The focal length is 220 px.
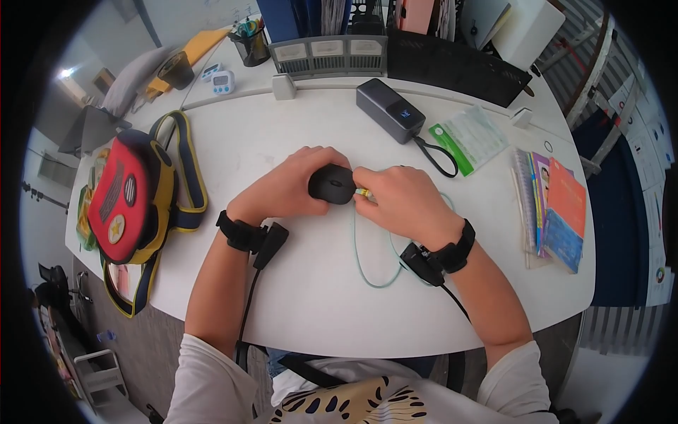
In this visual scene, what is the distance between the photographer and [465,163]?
352mm

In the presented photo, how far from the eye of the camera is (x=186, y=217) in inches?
12.51

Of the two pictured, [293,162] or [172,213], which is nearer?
[293,162]

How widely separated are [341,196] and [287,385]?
437mm

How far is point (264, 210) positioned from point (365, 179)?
0.131m

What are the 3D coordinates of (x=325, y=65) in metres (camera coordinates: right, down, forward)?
(-0.050, -0.322, 0.374)

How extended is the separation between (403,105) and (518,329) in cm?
41.2

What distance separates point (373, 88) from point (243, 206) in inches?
11.68

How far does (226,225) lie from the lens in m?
0.247

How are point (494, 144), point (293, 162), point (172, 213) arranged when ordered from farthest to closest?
point (494, 144), point (172, 213), point (293, 162)

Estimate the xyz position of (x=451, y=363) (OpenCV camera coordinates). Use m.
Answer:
(0.256, 0.366, 0.408)

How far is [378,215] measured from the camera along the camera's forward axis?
265 mm

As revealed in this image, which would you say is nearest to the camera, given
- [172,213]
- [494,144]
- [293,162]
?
[293,162]

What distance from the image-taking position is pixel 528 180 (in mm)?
324

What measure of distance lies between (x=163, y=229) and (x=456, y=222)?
46.4 cm

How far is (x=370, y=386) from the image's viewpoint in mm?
282

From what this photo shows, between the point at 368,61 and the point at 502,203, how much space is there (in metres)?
0.398

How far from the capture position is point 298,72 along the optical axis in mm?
384

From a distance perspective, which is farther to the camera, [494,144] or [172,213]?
[494,144]

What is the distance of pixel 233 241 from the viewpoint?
0.242 m

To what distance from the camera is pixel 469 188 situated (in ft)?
1.143

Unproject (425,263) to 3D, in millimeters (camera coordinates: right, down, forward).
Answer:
(99, 58, 266)
